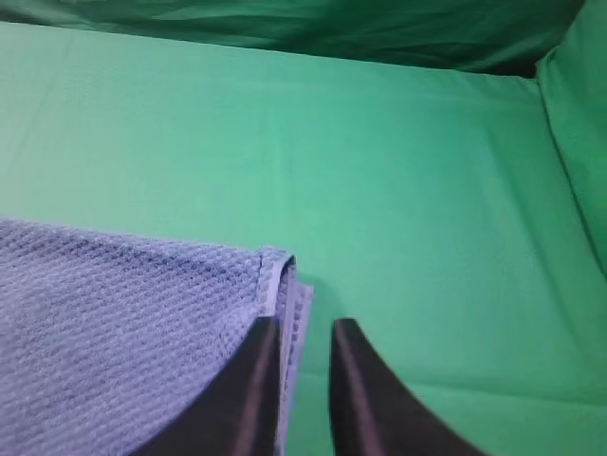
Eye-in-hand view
Question: Which sits in front relative to the camera, the spot at pixel (70, 57) or the spot at pixel (251, 293)? Tell me briefly.
Answer: The spot at pixel (251, 293).

Question: The spot at pixel (469, 390) vs the spot at pixel (229, 198): is the first one nearer the camera? Return a boolean.
Answer: true

Question: depth from camera for the spot at pixel (467, 141)
In millimetres, please. Tell me briefly.
Answer: Close to 487 millimeters.

Question: depth of the spot at pixel (34, 188)
In millimetres, please. Tell me briefly.
Answer: Somewhere near 437 millimeters.

